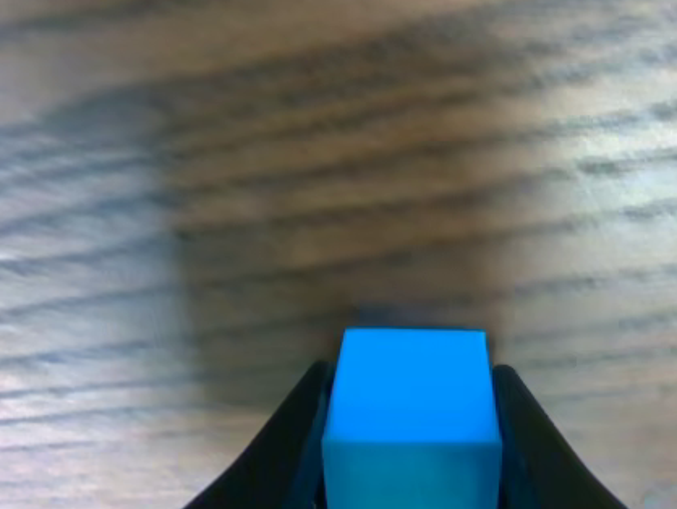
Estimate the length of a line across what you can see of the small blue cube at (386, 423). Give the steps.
Physical size ≈ 2.4 cm
Edges: (327, 423), (496, 423)
Size in pixels = 496 - 327 = 169 px
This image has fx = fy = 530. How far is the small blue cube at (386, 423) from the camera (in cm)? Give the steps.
Distance from the camera = focal length * physical size / size in pixels = 530 * 2.4 / 169 = 7.5 cm
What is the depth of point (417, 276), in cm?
9.2
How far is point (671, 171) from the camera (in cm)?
8.3
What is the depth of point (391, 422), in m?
0.075
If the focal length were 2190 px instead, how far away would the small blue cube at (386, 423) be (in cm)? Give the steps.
Distance from the camera = focal length * physical size / size in pixels = 2190 * 2.4 / 169 = 31.1 cm
